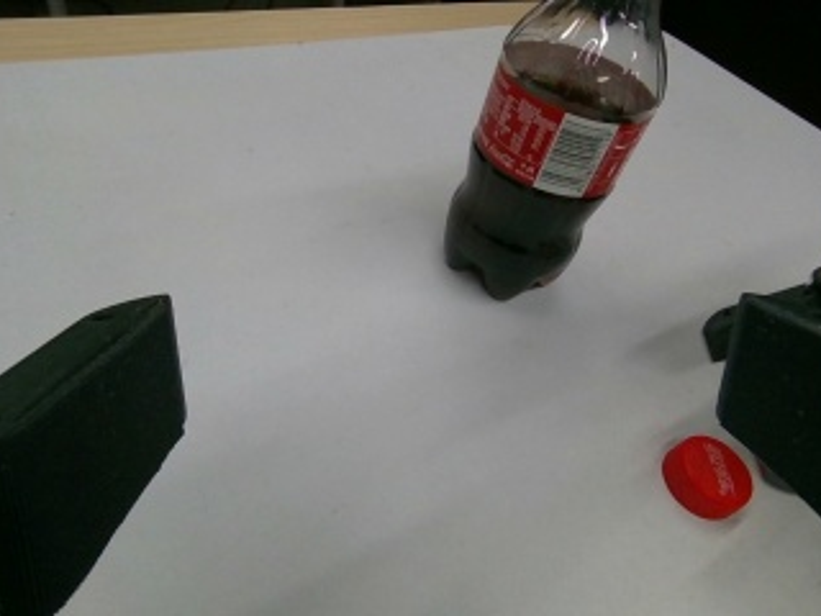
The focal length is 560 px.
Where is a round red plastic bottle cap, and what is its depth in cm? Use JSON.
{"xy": [706, 470], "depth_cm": 21.1}
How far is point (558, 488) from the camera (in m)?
0.206
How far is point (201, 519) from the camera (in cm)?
17.5
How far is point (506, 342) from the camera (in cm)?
24.8
